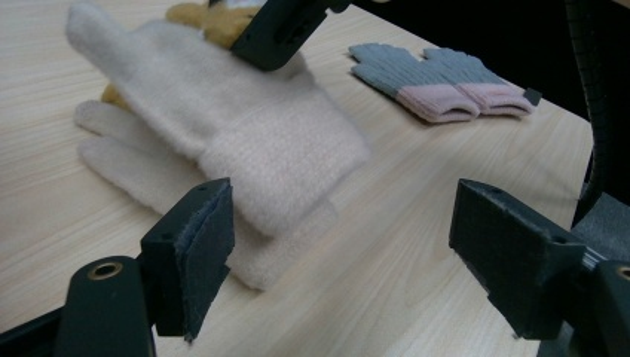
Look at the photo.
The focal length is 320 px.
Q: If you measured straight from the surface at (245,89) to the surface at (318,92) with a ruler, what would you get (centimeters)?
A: 4.0 centimeters.
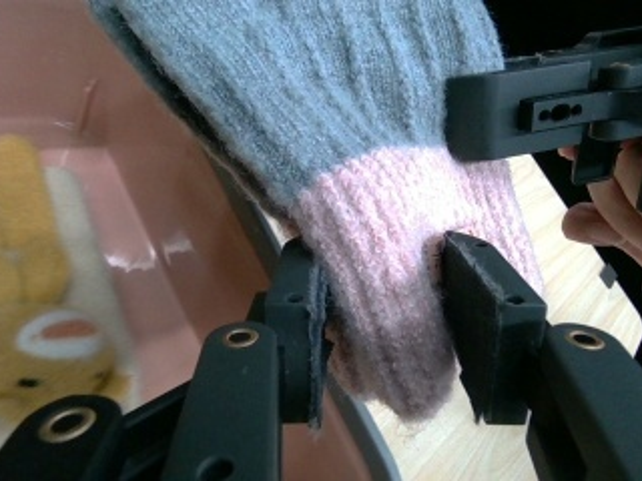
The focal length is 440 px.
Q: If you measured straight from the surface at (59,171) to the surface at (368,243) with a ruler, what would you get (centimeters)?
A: 18.4 centimeters.
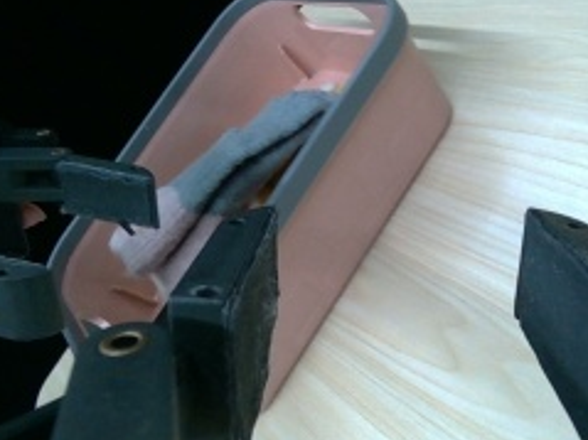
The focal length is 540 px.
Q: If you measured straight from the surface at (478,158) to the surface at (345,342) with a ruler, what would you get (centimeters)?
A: 13.3 centimeters.
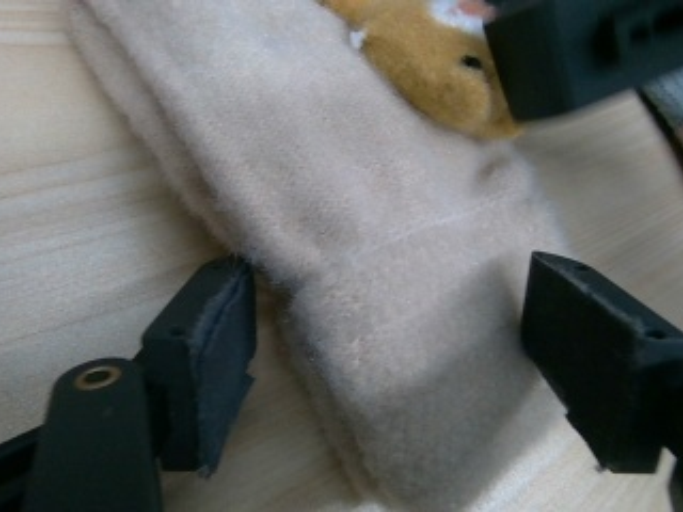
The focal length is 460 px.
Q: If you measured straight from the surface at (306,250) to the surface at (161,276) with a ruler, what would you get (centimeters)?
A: 4.0 centimeters.
